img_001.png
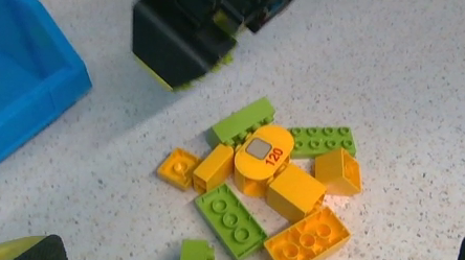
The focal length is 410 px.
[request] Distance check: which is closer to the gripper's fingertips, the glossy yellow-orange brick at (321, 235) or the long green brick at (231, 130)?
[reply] glossy yellow-orange brick
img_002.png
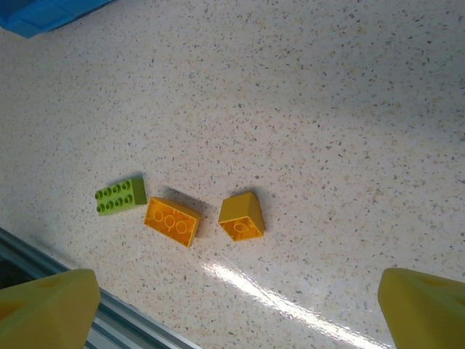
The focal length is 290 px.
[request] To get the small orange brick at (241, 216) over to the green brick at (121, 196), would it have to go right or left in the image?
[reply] left
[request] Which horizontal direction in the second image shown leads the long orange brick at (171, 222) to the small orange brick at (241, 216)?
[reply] right
